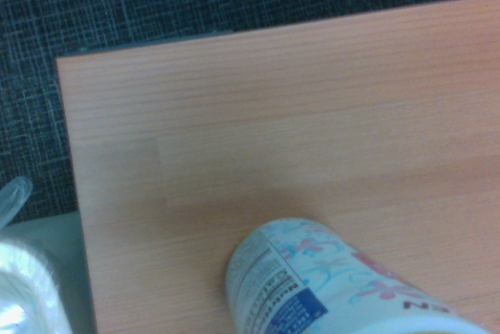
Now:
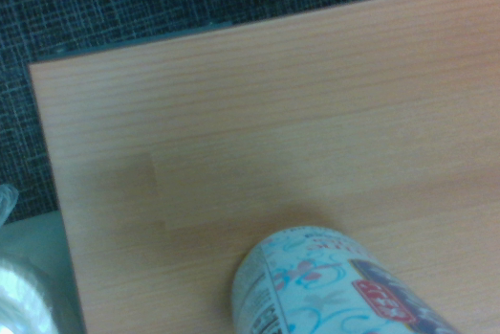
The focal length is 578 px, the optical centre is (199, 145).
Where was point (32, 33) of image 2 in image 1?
[50, 46]
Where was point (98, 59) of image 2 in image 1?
[116, 55]
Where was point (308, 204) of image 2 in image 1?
[292, 190]
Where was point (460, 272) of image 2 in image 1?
[426, 257]
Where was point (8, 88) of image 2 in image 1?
[24, 96]
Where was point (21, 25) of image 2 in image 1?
[40, 38]
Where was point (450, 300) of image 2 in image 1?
[417, 283]
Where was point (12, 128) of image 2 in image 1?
[26, 134]
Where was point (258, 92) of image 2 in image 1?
[253, 89]
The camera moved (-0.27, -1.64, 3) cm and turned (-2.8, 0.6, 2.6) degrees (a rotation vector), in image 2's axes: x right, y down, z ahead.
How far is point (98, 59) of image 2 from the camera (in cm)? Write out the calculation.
In image 1: (116, 55)
Lens distortion: small
With the camera's turn undone = (116, 55) rotated by (2.8, -0.6, -2.6) degrees = (104, 30)
Parallax in y = 30 − 59 = -29 px
Pixels from centre = 30 − 145 = -115 px
Depth = (focal length × move down − pixels from centre × move ahead) / parallax = (578 × (-1.64) − (-115) × 3) / (-29) = (-947.92 − (-345)) / (-29) = -602.92 / (-29) = 20.8 cm
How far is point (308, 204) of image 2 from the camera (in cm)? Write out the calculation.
In image 1: (292, 190)
Lens distortion: small
With the camera's turn undone = (292, 190) rotated by (2.8, -0.6, -2.6) degrees = (287, 158)
Parallax in y = 158 − 204 = -46 px
Pixels from centre = 158 − 145 = 13 px
Depth = (focal length × move down − pixels from centre × move ahead) / parallax = (578 × (-1.64) − 13 × 3) / (-46) = (-947.92 − 39) / (-46) = -986.92 / (-46) = 21.5 cm
